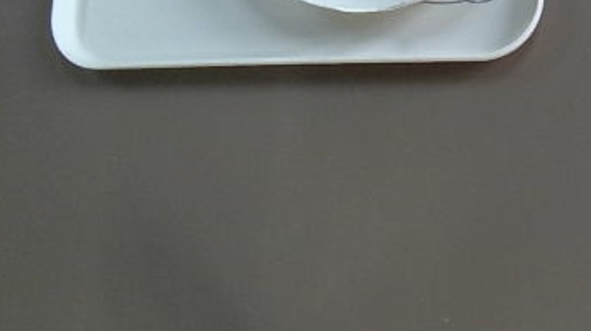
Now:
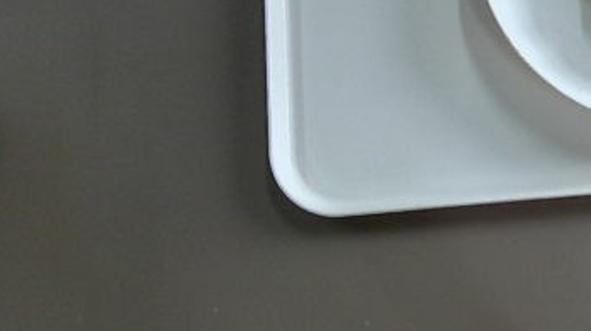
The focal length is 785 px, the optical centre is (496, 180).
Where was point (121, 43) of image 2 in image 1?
out of view
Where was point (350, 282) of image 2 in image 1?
[105, 125]
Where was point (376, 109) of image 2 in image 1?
out of view
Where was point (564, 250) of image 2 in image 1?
[268, 111]
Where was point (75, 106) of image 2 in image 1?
out of view
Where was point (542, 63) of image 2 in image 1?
out of view
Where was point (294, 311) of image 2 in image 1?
[63, 145]
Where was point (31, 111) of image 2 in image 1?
out of view
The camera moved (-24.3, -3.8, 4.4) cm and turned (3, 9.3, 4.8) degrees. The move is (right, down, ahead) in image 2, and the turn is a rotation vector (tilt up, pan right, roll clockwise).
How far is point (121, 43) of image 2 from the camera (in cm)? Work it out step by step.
In image 1: out of view, so can't triangulate
Depth by eye: about 42.2 cm
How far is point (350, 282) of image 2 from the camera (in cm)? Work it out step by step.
In image 1: (105, 125)
Lens distortion: small
With the camera's turn undone = (105, 125) rotated by (-3, -9.3, -4.8) degrees = (-71, 205)
Shift in x = -71 - 350 = -421 px
Pixels from centre = -71 - 496 = -567 px
Depth = (focal length * move right - pixels from centre * move ahead) / shift = (785 * (-24.3) - (-567) * 4.4) / (-421) = (-19075.5 - (-2494.8)) / (-421) = -16580.7 / (-421) = 39.4 cm
